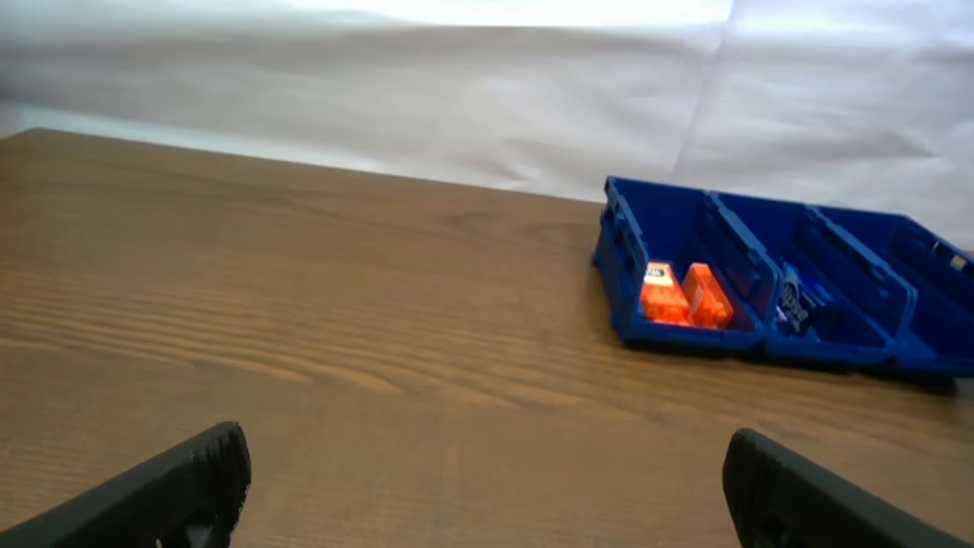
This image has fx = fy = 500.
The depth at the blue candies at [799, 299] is 16.3 inches.
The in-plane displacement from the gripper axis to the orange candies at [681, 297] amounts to 5.7 inches to the right and 4.7 inches down.
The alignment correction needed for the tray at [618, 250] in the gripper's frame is 3.8 inches to the right and 3.4 inches down.
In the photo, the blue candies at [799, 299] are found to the right of the gripper.
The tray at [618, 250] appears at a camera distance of 15.8 inches.
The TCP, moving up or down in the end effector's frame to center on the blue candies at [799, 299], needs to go 5.1 inches down.
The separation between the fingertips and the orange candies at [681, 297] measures 13.4 inches.
